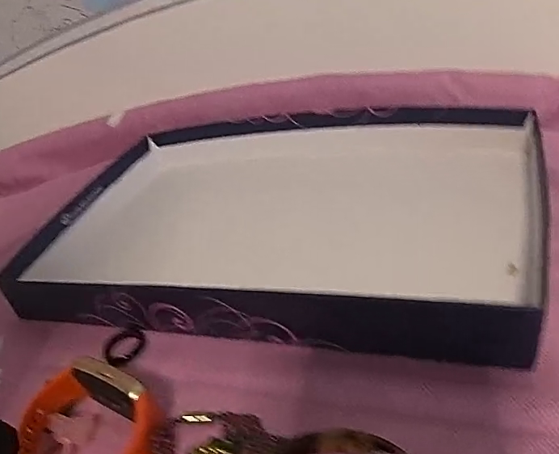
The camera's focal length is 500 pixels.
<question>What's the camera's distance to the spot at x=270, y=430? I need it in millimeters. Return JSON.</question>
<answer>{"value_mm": 165}</answer>
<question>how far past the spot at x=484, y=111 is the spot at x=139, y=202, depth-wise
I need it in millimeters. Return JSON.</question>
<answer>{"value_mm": 73}</answer>
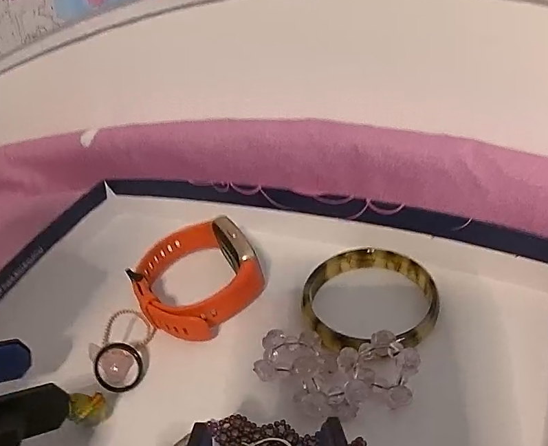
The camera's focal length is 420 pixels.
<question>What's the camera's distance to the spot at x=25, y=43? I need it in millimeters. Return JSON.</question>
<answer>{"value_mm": 364}</answer>
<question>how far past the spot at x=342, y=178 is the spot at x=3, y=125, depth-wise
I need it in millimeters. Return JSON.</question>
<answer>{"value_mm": 195}</answer>
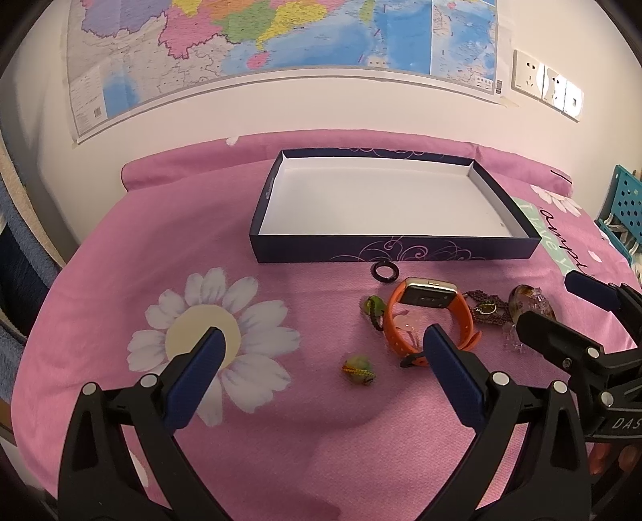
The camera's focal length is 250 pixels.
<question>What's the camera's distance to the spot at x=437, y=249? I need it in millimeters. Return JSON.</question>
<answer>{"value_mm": 199}</answer>
